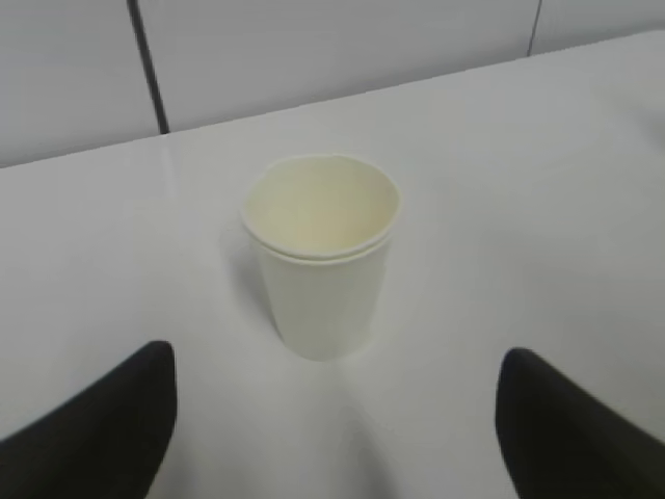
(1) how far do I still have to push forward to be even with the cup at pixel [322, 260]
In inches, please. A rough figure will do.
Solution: 3
